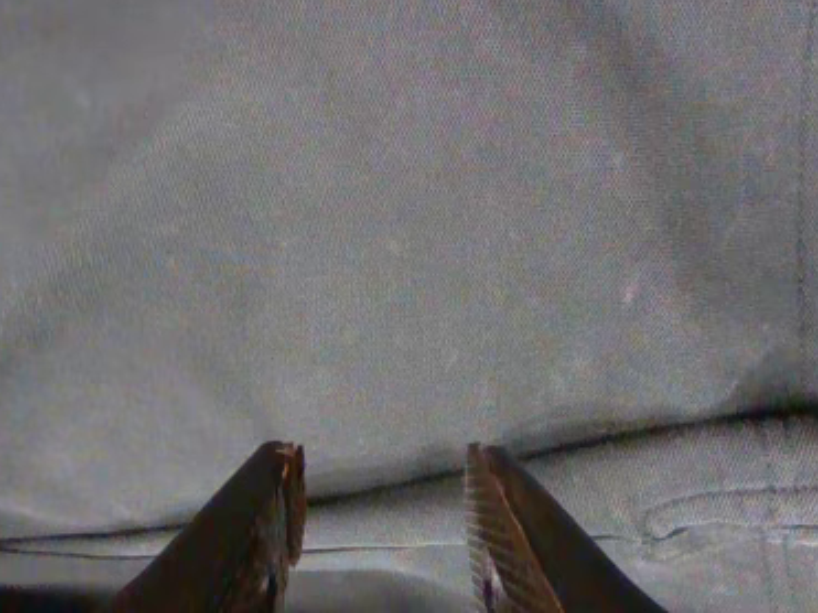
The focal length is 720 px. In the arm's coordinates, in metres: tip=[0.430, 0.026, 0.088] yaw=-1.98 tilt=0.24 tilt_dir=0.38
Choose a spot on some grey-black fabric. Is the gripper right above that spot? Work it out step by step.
Grey-black fabric: at (329, 135)
Where the gripper would land: (450, 251)
Gap right in the image ≈ -0.033 m
Gap up in the image ≈ 0.030 m
Image right, in the arm's axes = (cos(yaw), sin(yaw)) = (cos(-1.98), sin(-1.98)) = (-0.398, -0.917)
Image up, in the arm's axes = (-sin(yaw), cos(yaw)) = (0.917, -0.398)
Move = gap right × image right + gap up × image up = -0.033 × (-0.398, -0.917) + 0.030 × (0.917, -0.398) = (0.041, 0.018) m
Goal = tip + move = (0.430, 0.026) + (0.041, 0.018) = (0.471, 0.044) m
Distance to move = √(0.041² + 0.018²) = 0.045 m
Lined up (within 0.02 m)? 0.045 ≥ 0.02, so no
